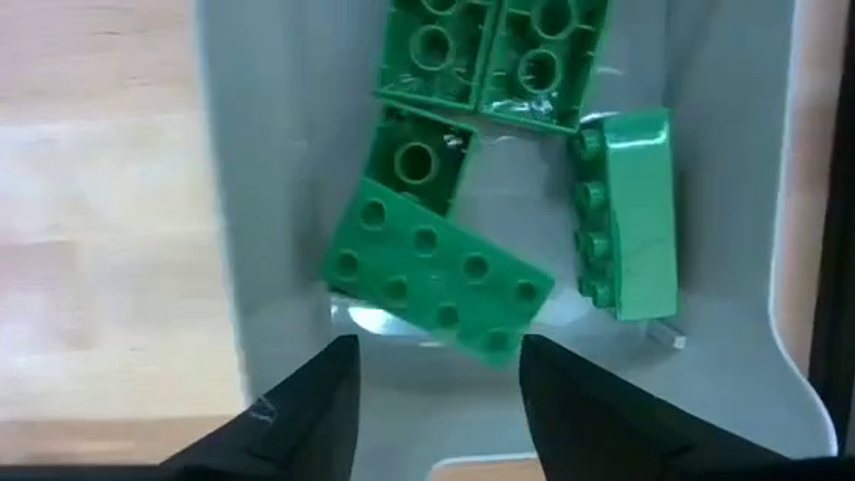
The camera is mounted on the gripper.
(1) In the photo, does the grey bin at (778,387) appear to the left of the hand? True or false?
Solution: false
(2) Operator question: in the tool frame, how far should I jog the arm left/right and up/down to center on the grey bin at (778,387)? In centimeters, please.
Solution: 9.3 right, 2.2 down
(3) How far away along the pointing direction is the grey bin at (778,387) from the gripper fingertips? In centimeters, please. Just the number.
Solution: 2.3
